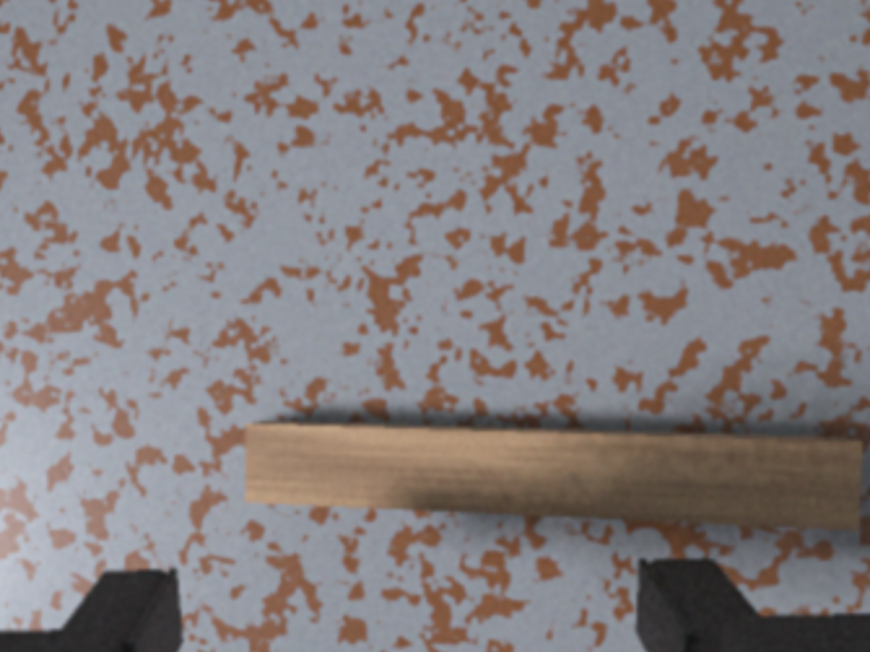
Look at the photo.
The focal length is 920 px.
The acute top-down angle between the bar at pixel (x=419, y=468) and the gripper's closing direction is 2 degrees.
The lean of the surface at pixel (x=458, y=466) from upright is 90 degrees.
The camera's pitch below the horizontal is 82 degrees.
